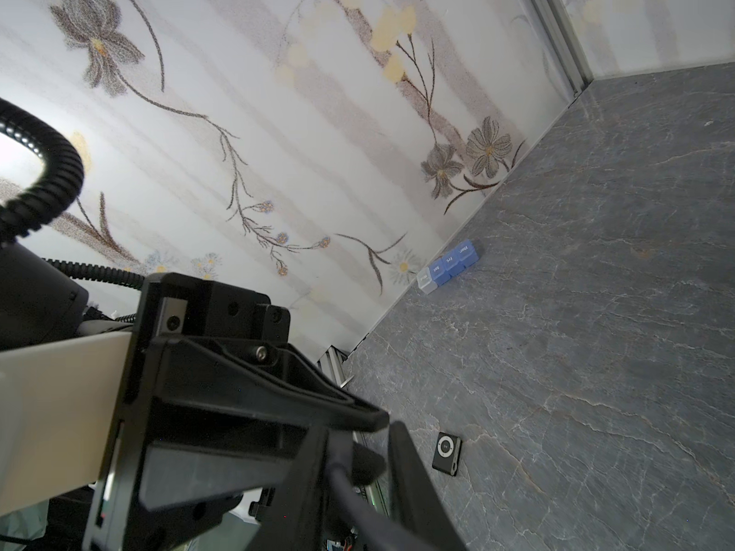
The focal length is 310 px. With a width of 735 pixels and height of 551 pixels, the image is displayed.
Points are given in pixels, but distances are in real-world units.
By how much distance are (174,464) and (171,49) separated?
0.549m

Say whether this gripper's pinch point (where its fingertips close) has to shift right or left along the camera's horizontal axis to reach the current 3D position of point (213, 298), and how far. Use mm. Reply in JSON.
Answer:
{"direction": "left", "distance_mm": 65}

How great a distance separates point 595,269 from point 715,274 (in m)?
0.099

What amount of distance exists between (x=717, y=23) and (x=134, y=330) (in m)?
0.725

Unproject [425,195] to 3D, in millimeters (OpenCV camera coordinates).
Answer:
(119, -158, 656)

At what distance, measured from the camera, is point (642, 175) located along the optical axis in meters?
0.424

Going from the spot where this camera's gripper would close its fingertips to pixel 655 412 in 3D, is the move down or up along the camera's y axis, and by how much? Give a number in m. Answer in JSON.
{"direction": "down", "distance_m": 0.066}

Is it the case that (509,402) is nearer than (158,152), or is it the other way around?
(509,402)

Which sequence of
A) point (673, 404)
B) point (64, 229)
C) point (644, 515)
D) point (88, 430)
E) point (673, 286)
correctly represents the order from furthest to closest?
point (64, 229)
point (673, 286)
point (673, 404)
point (644, 515)
point (88, 430)

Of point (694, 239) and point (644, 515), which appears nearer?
point (644, 515)

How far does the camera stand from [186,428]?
0.369 feet

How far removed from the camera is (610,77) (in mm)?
582

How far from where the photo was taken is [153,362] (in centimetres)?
11.2

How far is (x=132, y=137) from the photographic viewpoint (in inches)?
18.21

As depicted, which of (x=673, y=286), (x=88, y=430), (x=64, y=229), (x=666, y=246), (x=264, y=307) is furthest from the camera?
(x=64, y=229)

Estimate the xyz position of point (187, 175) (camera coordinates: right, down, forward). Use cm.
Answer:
(-30.6, -15.8, 50.5)

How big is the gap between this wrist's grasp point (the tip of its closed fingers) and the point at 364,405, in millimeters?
14

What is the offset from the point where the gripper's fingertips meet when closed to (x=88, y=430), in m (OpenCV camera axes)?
(-0.093, 0.002, 0.008)

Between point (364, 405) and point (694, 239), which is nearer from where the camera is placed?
point (364, 405)

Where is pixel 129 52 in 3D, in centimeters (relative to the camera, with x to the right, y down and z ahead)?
(-34.7, -30.2, 42.4)

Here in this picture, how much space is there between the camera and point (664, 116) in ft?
1.461

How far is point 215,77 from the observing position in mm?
466

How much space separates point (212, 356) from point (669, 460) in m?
0.364

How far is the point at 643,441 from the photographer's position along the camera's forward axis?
290mm

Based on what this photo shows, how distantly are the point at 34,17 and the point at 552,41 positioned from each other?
0.825 meters

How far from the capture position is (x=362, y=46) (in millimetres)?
516

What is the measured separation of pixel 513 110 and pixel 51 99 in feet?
2.585
